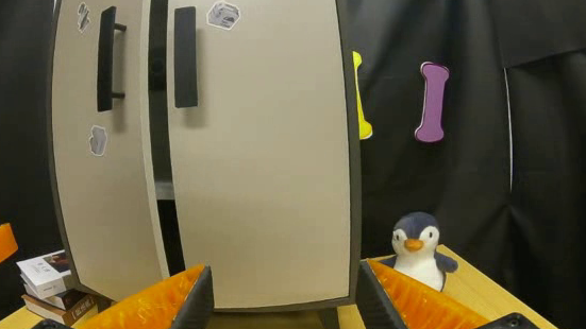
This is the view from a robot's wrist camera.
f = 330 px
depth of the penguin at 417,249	19.5 inches.
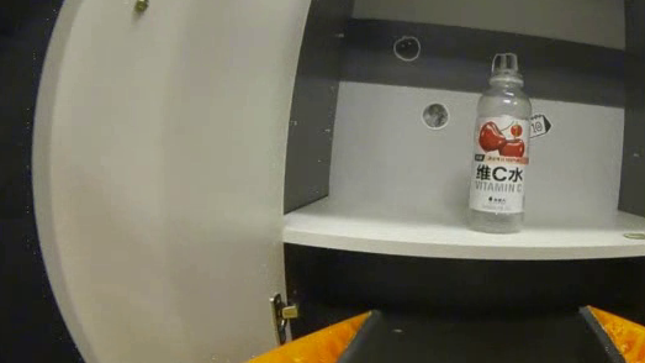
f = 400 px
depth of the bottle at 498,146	14.3 inches.
